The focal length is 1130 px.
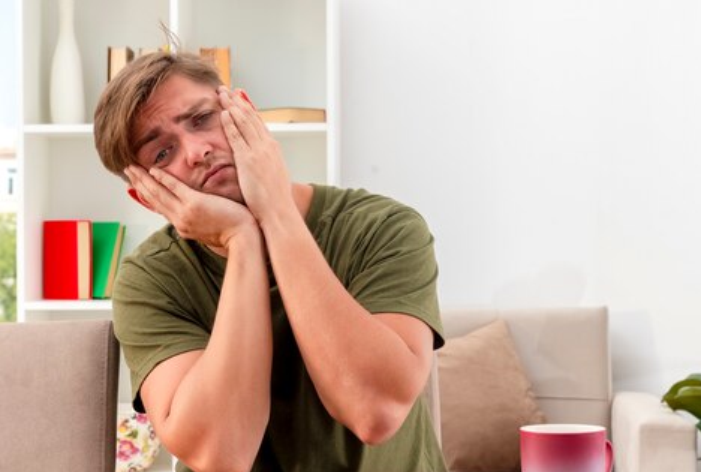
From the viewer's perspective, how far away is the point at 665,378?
3481mm

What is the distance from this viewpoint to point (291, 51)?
356 centimetres

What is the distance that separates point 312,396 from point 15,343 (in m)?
0.42

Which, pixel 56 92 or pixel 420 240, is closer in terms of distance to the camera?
pixel 420 240

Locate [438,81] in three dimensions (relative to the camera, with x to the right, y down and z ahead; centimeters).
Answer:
(28, -49, 358)

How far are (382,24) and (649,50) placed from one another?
2.75ft

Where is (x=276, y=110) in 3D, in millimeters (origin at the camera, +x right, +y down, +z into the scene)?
(-217, -368, 3333)

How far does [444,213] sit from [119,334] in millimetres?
2051

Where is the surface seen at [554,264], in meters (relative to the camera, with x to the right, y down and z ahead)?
(0.64, 0.09, 3.55)

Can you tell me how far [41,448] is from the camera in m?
1.56

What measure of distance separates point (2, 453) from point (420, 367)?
585 mm

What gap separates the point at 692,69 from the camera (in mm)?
3522

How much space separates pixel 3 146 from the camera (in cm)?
385

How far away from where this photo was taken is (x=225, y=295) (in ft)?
5.03

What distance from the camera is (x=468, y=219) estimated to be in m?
3.56

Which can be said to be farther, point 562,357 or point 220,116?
point 562,357

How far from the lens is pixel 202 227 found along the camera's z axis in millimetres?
1636

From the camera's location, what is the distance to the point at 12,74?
3.86 meters

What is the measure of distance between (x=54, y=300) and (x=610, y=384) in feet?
5.43

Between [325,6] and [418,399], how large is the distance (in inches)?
82.7

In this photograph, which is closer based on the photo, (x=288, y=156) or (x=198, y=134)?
(x=198, y=134)
